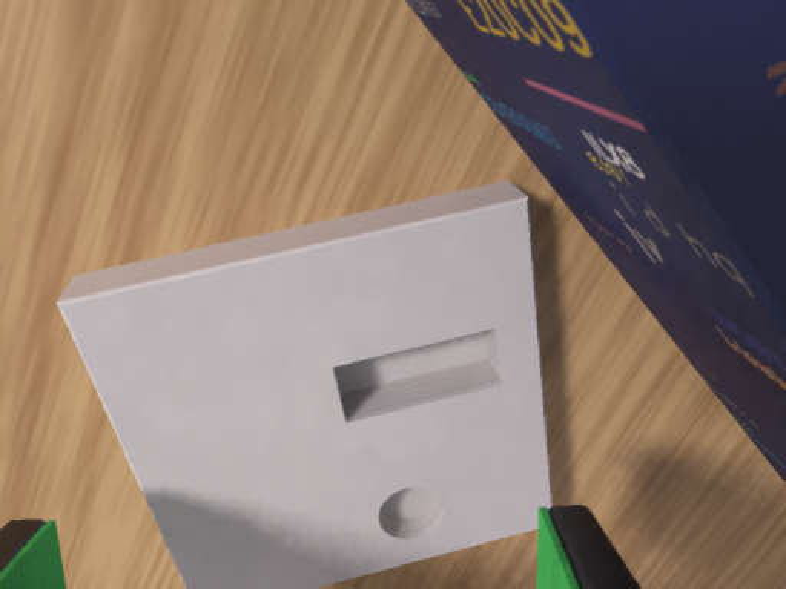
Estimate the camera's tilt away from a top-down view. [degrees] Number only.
27
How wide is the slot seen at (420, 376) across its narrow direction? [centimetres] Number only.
1.2
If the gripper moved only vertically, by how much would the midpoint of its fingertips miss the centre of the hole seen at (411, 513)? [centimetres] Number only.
2.5
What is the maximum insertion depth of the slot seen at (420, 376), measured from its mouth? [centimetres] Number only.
0.9
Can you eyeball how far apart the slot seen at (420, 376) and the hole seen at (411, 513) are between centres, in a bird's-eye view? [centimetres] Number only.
3.2
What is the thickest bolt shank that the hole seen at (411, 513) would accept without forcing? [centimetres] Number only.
1.3
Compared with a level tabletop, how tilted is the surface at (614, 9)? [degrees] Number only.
0
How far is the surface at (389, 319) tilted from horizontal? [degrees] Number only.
0
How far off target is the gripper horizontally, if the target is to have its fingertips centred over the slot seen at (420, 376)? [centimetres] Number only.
3.1
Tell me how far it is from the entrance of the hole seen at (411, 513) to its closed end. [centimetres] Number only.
0.6
